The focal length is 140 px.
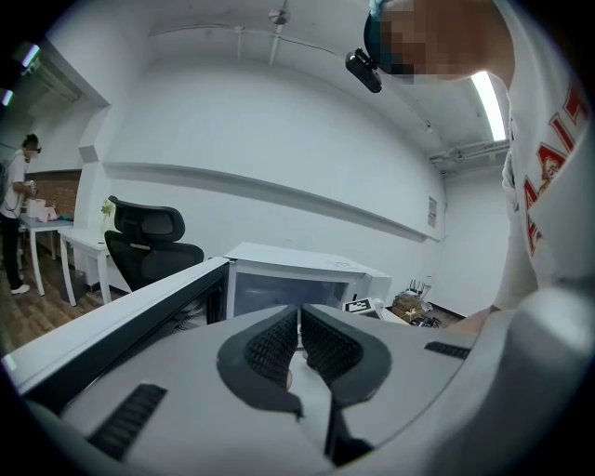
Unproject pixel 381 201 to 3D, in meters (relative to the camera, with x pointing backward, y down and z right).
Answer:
(-1.593, -0.469, 1.067)

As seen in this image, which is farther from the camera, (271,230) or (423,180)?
(423,180)

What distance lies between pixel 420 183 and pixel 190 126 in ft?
10.724

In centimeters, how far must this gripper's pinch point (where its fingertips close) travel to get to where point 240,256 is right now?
23.4

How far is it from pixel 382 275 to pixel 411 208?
7.221ft

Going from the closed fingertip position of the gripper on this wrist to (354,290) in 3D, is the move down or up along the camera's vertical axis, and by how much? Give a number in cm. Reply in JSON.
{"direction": "down", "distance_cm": 8.7}

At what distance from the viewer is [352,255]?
1.703 metres

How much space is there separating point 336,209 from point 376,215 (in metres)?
0.541

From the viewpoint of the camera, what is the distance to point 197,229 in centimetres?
117.2

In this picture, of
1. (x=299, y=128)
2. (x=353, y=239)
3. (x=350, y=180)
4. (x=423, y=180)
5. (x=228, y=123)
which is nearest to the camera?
(x=228, y=123)

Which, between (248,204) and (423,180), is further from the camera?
(423,180)

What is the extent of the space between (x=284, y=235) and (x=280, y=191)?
0.446m

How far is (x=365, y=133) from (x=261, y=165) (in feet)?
4.653

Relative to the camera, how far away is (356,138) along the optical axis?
55.72 inches

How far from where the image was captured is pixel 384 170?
1579 mm

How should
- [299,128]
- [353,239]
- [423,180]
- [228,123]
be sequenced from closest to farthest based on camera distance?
[228,123]
[299,128]
[353,239]
[423,180]

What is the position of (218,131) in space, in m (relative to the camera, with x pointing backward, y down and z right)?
(-1.004, -0.980, -0.725)

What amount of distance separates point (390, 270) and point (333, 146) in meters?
1.944

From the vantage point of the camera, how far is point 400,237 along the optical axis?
6.405 feet

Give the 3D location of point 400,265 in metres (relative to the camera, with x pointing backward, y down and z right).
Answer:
(-2.024, 0.456, 1.721)

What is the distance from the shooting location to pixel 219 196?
47.50 inches

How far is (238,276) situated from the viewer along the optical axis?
29.6 centimetres

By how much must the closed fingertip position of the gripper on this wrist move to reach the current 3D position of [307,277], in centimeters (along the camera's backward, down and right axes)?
(-20.5, 3.7, 1.5)

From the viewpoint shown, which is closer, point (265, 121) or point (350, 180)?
point (265, 121)

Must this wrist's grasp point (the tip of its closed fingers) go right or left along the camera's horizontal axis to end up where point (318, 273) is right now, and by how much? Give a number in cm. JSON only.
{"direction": "right", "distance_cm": 4.1}

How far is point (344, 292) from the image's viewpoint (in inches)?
13.93

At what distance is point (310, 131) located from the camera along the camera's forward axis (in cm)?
125.3
